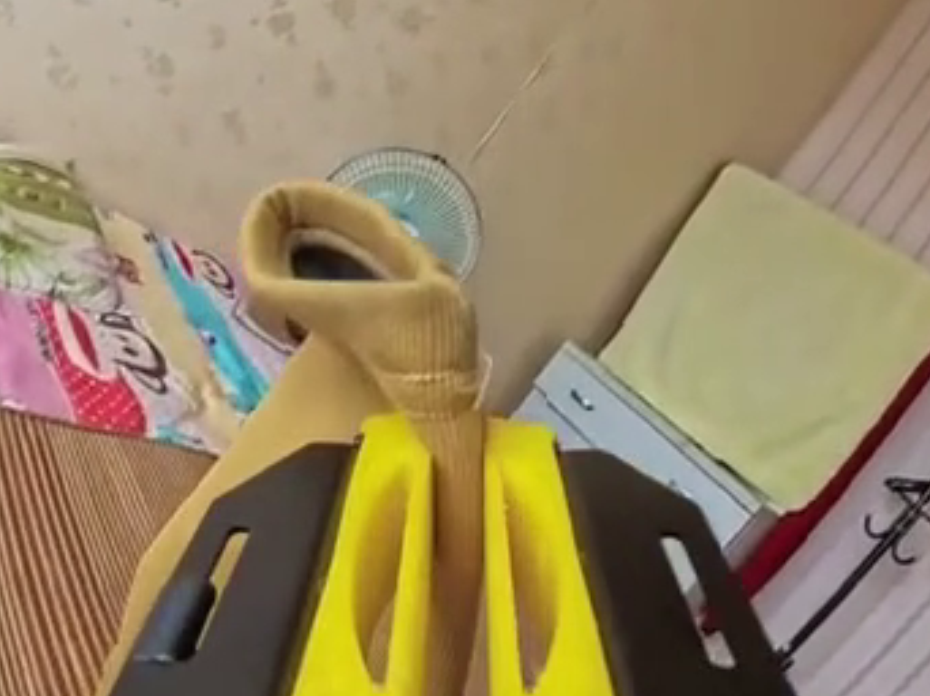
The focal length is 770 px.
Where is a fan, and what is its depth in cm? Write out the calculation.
Pixel: (428, 197)
Edge pixels: (366, 153), (481, 244)
Size in pixels = √((481 - 366)² + (244 - 153)²) = 147 px
Actual size ≈ 45.5 cm
Depth = focal length × actual size / size in pixels = 770 × 45.5 / 147 = 238.3 cm
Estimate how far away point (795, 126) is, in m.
3.714
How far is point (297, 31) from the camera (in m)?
2.140
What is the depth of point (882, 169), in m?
3.516
